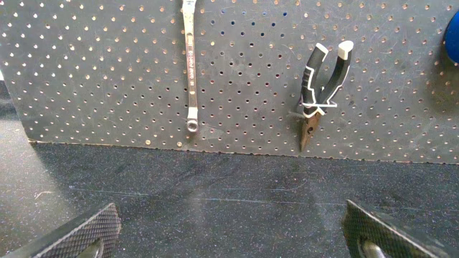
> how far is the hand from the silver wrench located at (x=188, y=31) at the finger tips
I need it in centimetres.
24.6
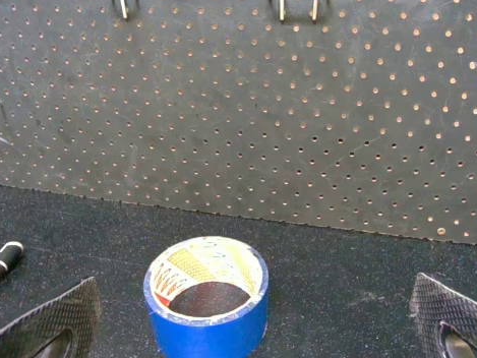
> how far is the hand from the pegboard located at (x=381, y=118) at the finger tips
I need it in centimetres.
26.3
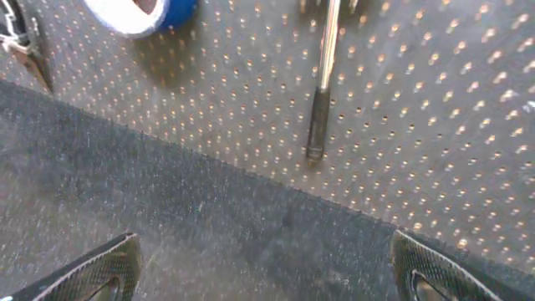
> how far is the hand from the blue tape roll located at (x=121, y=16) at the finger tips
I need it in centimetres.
25.5
